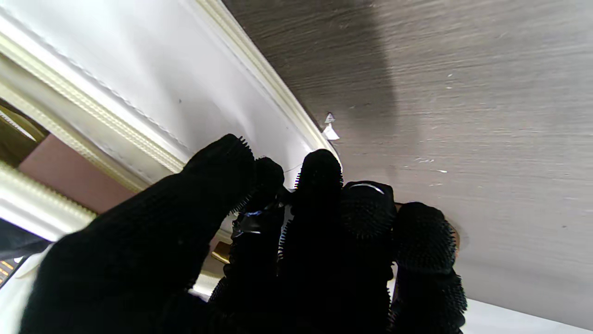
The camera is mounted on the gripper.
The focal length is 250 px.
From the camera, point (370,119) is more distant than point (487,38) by 56 mm.
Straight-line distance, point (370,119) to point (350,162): 51 mm.
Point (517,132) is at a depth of 117 mm.
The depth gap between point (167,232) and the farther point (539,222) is 104 mm.
